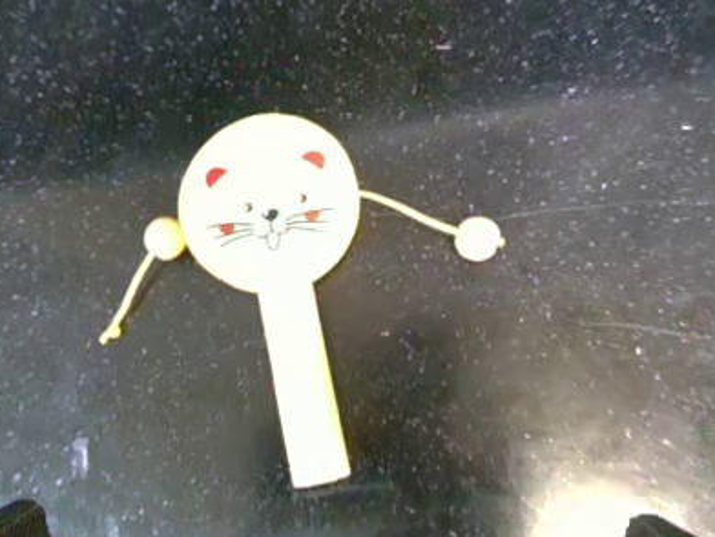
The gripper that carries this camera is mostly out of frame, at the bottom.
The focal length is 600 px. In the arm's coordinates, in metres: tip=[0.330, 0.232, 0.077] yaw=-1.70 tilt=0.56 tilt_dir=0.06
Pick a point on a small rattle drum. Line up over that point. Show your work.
Small rattle drum: at (274, 231)
Where the gripper would land: (365, 458)
Offset right in the picture ≈ -0.026 m
Offset up in the picture ≈ 0.062 m
Picture right, in the arm's axes = (cos(yaw), sin(yaw)) = (cos(-1.70), sin(-1.70)) = (-0.129, -0.992)
Picture up, in the arm's axes = (-sin(yaw), cos(yaw)) = (0.992, -0.129)
Move = offset right × picture right + offset up × picture up = -0.026 × (-0.129, -0.992) + 0.062 × (0.992, -0.129) = (0.065, 0.018) m
New position = tip + move = (0.330, 0.232) + (0.065, 0.018) = (0.395, 0.250) m
Distance to move = √(0.065² + 0.018²) = 0.067 m
Already lined up (within 0.02 m)? 0.067 ≥ 0.02, so no
